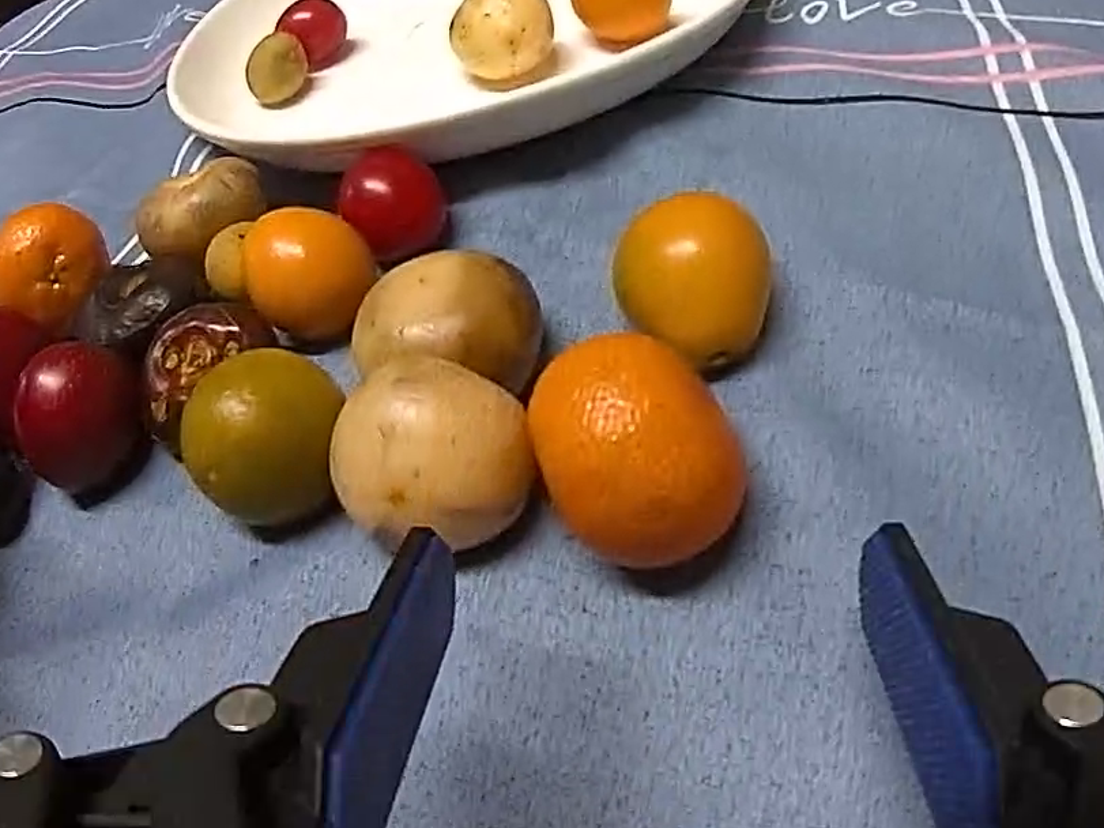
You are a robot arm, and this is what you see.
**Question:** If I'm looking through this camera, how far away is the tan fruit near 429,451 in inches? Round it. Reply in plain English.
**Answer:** Estimated at 6 in.

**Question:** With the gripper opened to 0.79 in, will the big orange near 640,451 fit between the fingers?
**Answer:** No.

